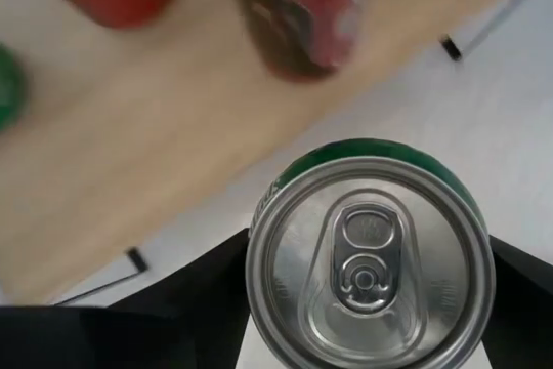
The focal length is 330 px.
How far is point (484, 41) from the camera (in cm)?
35.5
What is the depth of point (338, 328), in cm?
8.1
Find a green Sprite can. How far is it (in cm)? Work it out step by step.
Location: (371, 271)
Opposite edges: (248, 253), (491, 254)
Apparent size = sqrt((491 - 248)^2 + (254 - 253)^2) = 243 px
Actual size ≈ 5.8 cm
Distance = focal length * actual size / apparent size = 330 * 5.8 / 243 = 7.9 cm
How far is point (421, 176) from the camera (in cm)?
7.8
